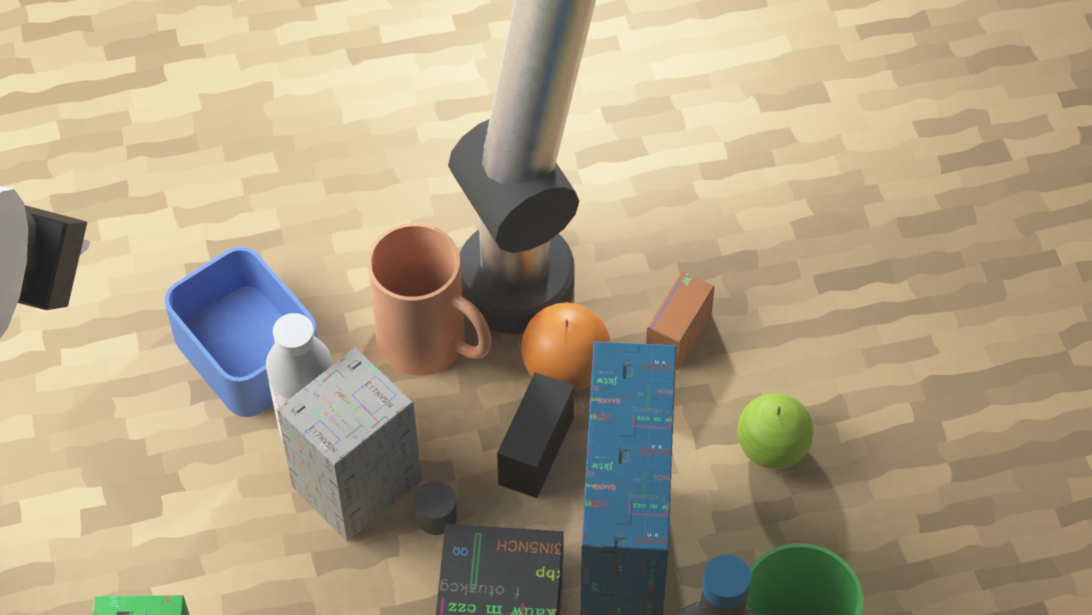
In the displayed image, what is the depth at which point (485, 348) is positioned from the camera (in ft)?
6.160

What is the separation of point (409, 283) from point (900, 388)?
40.9 centimetres

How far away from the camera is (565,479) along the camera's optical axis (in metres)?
1.879

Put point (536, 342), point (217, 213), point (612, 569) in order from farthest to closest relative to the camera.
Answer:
1. point (217, 213)
2. point (536, 342)
3. point (612, 569)

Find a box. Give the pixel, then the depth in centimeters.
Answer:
[351,443], 175.3 centimeters

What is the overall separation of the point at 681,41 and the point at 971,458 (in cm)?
47.5

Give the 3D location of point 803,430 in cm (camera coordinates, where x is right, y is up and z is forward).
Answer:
(20.1, -9.6, 184.8)

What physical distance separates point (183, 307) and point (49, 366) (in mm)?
120

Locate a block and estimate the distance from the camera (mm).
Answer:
(536, 435), 1841 mm

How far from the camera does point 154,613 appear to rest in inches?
63.02

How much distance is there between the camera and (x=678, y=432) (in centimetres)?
190.1

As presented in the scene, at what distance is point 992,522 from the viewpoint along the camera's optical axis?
1.857 meters

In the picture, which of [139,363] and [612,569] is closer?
[612,569]

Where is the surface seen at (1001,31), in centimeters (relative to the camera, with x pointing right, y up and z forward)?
(40.7, 24.7, 211.8)

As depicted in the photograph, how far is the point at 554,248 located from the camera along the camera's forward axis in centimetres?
195.4

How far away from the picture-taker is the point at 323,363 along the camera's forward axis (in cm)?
180.1

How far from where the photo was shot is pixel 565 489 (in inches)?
73.79

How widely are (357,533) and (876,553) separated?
0.405 meters
